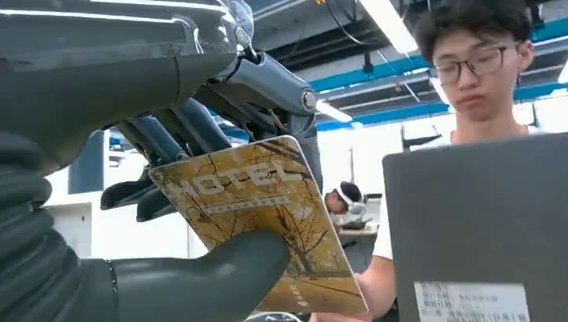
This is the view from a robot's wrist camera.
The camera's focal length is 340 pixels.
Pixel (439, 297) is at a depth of 228 mm.
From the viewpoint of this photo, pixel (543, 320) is 196 mm away.
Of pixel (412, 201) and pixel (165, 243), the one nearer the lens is pixel (412, 201).
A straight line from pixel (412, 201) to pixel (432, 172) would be 24 mm long.
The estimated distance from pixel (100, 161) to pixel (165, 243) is 241 mm.
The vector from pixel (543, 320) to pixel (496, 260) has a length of 41 mm.
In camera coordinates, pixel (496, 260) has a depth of 209 mm.
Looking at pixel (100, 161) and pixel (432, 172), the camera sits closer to pixel (432, 172).
